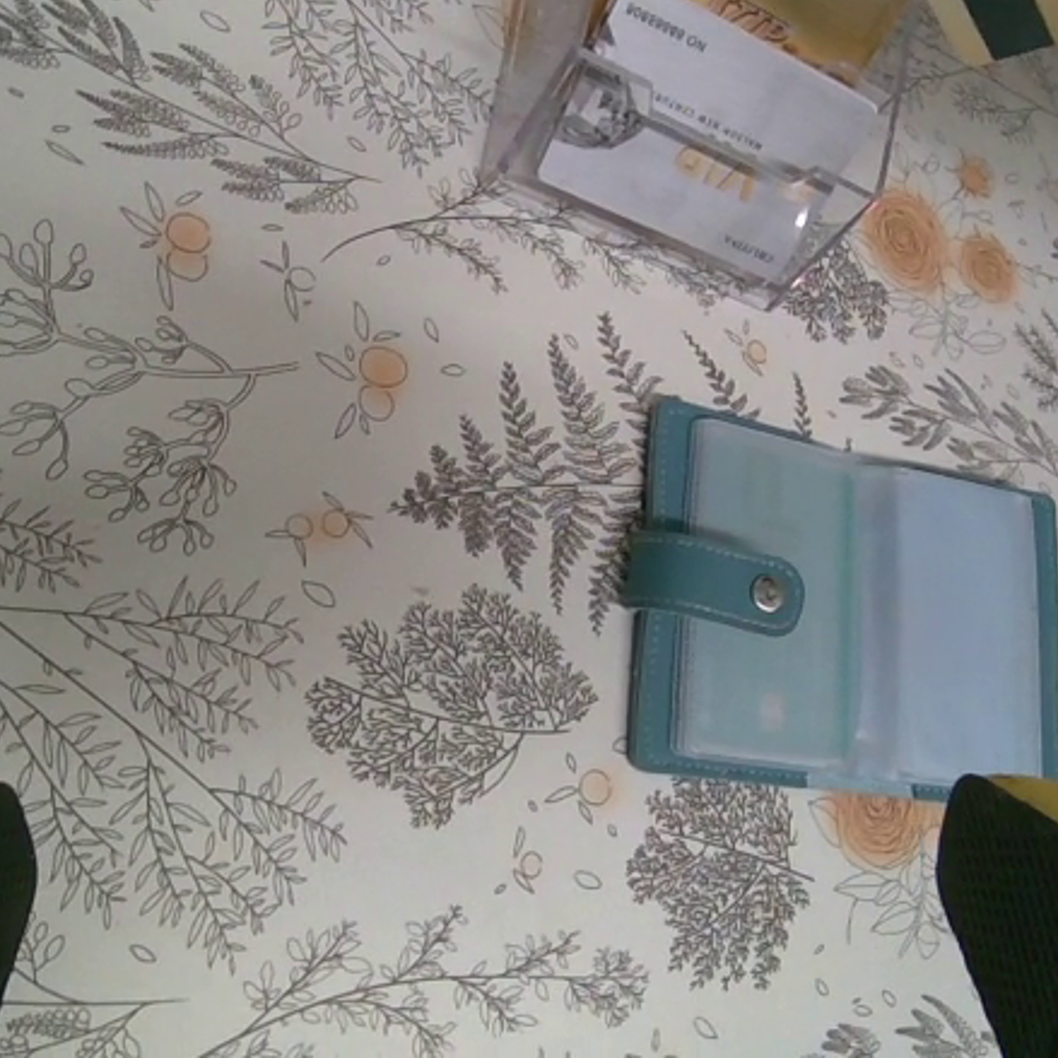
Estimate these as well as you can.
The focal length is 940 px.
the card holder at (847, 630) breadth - 9.9 centimeters
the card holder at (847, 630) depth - 27.4 centimeters
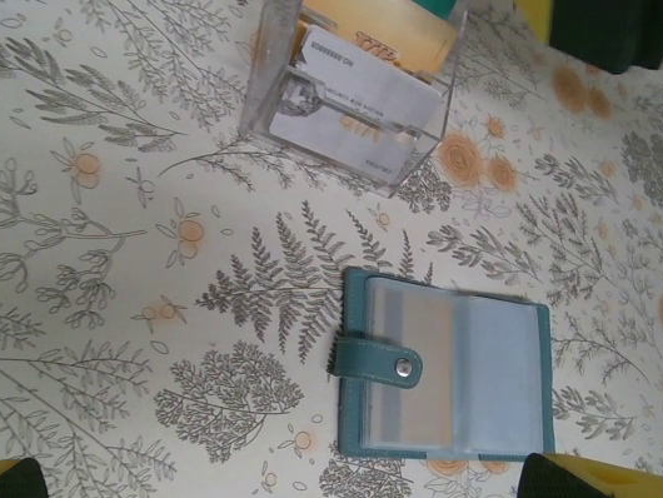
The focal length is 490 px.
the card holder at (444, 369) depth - 28.7 centimeters
